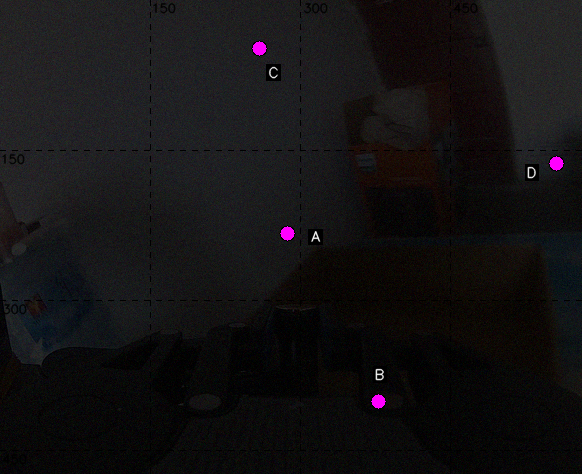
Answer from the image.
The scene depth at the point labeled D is 136.4 cm.
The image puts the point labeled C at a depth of 108.6 cm.
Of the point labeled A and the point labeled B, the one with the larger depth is the point labeled A.
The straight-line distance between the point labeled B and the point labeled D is 212.9 cm.
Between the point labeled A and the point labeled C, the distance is 76.3 cm.
